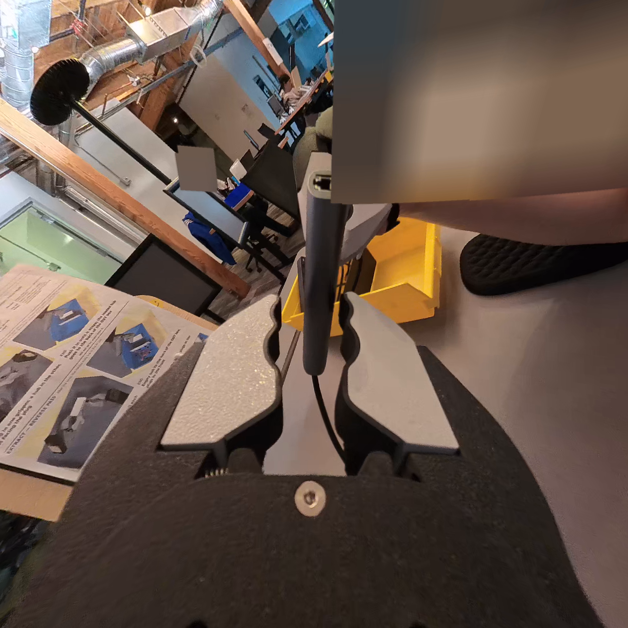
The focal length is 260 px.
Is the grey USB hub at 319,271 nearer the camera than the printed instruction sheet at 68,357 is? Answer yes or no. Yes
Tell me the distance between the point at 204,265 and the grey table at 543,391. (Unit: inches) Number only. 126.0
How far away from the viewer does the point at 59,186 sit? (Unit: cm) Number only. 358.3
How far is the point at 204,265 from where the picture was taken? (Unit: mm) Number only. 3032
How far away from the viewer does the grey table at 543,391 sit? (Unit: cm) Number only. 27.7
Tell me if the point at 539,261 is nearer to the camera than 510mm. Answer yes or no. Yes
